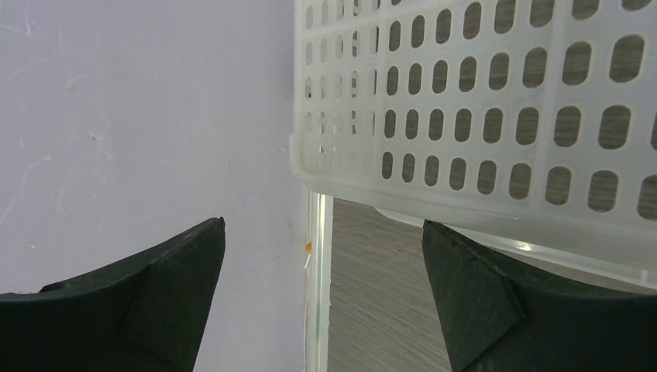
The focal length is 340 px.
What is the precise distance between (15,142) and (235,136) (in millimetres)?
153

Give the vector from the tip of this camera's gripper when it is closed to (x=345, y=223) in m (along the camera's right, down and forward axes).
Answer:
(0.018, 0.013, 0.143)

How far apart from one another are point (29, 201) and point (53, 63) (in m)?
0.09

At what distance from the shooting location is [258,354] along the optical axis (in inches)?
14.97

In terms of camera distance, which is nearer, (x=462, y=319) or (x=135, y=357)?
(x=135, y=357)

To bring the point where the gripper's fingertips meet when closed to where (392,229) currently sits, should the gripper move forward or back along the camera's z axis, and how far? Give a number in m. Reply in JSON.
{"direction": "forward", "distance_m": 0.107}

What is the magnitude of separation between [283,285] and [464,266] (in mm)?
312

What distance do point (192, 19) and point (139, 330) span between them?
0.848 ft

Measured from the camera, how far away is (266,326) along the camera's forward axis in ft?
1.25

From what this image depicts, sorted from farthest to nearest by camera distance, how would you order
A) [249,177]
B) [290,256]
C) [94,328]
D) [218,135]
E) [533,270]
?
[290,256] > [249,177] > [218,135] > [533,270] > [94,328]

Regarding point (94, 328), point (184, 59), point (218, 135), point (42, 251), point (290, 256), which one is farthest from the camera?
point (290, 256)

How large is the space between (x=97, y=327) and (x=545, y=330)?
91mm

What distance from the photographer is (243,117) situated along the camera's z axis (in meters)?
0.32

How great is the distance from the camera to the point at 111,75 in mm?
238

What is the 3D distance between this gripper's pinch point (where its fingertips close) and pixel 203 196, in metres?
0.19

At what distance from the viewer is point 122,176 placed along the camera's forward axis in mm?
256

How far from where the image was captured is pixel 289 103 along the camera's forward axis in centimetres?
34.5

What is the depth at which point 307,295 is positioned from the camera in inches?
16.03

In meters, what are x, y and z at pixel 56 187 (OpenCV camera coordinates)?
(-0.187, 0.000, 0.228)

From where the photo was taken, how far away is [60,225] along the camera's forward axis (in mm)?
232

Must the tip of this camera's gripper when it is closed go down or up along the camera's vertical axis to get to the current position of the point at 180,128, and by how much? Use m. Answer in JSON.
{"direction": "up", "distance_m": 0.068}

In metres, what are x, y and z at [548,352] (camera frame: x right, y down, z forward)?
(0.044, 0.032, 0.065)

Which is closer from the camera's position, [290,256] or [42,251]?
[42,251]

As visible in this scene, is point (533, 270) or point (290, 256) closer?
point (533, 270)

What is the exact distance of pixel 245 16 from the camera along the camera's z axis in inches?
11.63

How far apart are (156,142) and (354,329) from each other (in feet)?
0.76

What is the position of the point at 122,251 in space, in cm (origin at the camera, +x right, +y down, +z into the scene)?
(-16.2, 5.0, 26.1)
